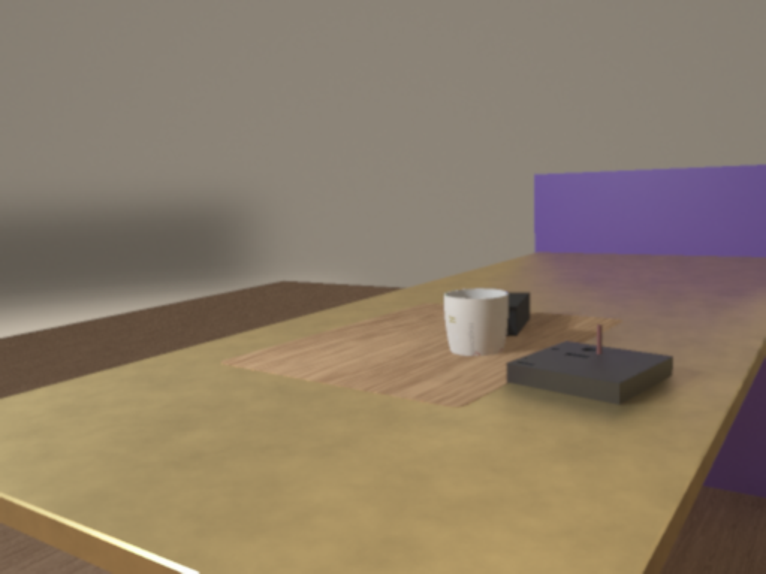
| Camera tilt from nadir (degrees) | 82 |
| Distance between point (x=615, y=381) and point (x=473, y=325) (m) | 0.261 |
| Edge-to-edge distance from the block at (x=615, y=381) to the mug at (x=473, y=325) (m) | 0.087 |
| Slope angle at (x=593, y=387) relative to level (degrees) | 89 |
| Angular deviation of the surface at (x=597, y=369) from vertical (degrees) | 90 |
